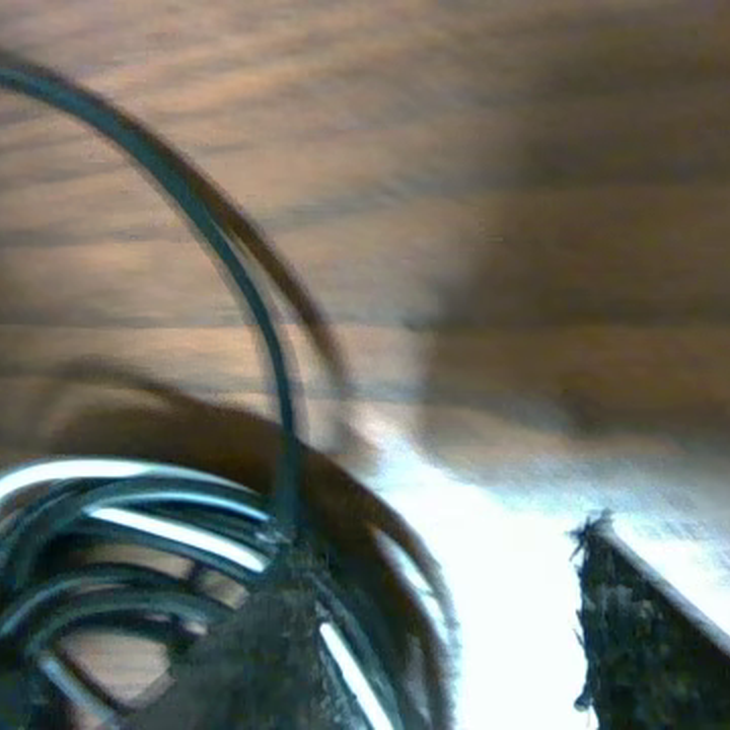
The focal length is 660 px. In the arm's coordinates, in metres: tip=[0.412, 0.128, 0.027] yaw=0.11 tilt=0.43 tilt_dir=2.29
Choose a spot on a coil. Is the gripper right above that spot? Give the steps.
Coil: at (94, 538)
Spot straight below the gripper: (476, 528)
Error right in the picture ~ -0.087 m
Error up in the picture ~ -0.010 m
Picture right, in the arm's axes = (cos(yaw), sin(yaw)) = (cos(0.11), sin(0.11)) = (0.994, 0.110)
Picture up, in the arm's axes = (-sin(yaw), cos(yaw)) = (-0.110, 0.994)
Move = error right * picture right + error up * picture up = -0.087 * (0.994, 0.110) + (-0.010) * (-0.110, 0.994) = (-0.085, -0.020) m
Goal = tip + move = (0.412, 0.128) + (-0.085, -0.020) = (0.327, 0.108) m
Length of the move = sqrt((-0.085)**2 + (-0.020)**2) = 0.087 m
Lined up (within 0.02 m)? 0.087 >= 0.02, so no
